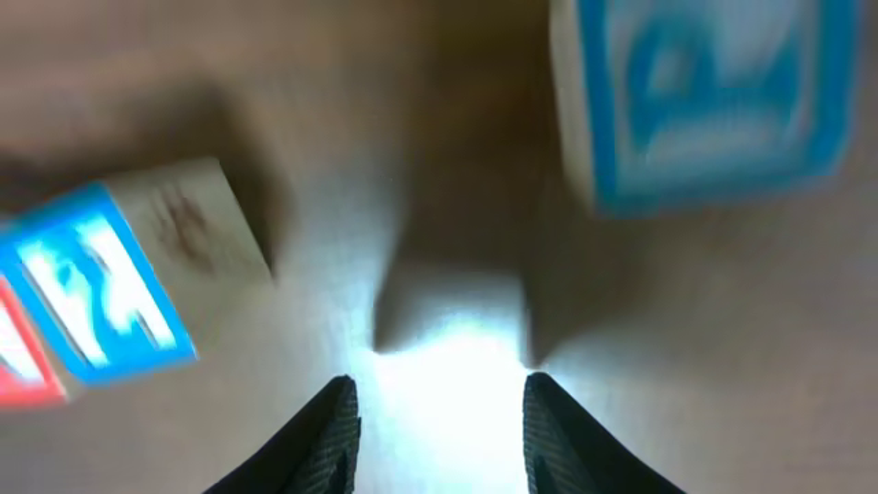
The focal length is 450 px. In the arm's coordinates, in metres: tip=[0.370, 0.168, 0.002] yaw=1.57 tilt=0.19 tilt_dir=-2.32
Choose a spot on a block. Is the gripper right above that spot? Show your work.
Block: pixel (705, 83)
Going straight down, the gripper lands at: (442, 372)
Gap right in the picture ≈ 0.036 m
Gap up in the picture ≈ 0.064 m
Picture right, in the arm's axes = (cos(yaw), sin(yaw)) = (cos(1.57), sin(1.57)) = (0.001, 1.000)
Picture up, in the arm's axes = (-sin(yaw), cos(yaw)) = (-1.000, 0.001)
Move = gap right × picture right + gap up × picture up = 0.036 × (0.001, 1.000) + 0.064 × (-1.000, 0.001) = (-0.064, 0.036) m
Goal = tip + move = (0.370, 0.168) + (-0.064, 0.036) = (0.306, 0.204) m
Length of the move = √((-0.064)² + 0.036²) = 0.073 m
Lined up (within 0.02 m)? 0.073 ≥ 0.02, so no
